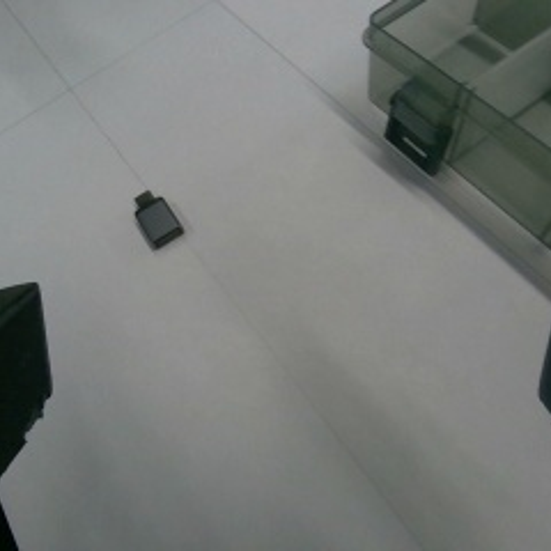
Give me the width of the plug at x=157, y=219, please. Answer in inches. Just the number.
0.6
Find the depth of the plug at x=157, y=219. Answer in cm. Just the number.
20.6
